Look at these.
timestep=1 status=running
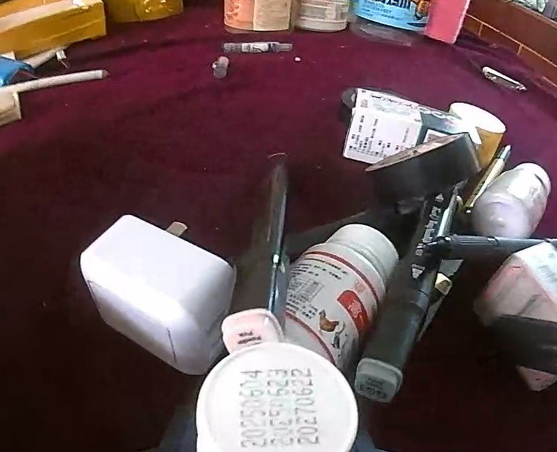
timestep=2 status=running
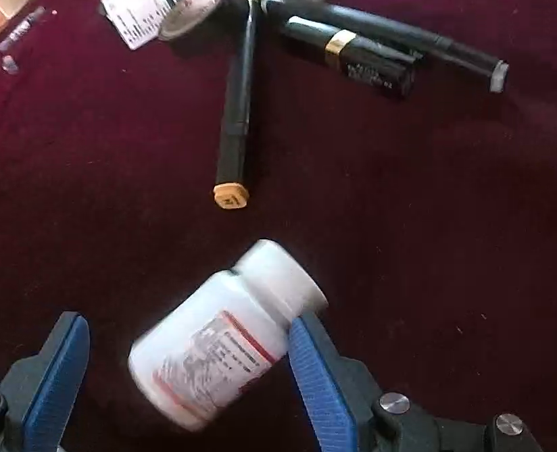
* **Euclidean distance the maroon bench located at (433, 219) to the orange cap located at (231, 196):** 0.080m
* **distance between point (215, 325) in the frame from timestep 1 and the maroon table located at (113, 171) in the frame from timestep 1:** 0.139m
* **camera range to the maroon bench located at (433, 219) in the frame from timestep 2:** 0.152m
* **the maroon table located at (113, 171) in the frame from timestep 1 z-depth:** 0.212m
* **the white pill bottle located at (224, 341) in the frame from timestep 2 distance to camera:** 0.113m
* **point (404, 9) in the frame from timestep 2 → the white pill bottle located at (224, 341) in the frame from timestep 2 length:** 0.204m
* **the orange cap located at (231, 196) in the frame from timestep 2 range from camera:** 0.165m
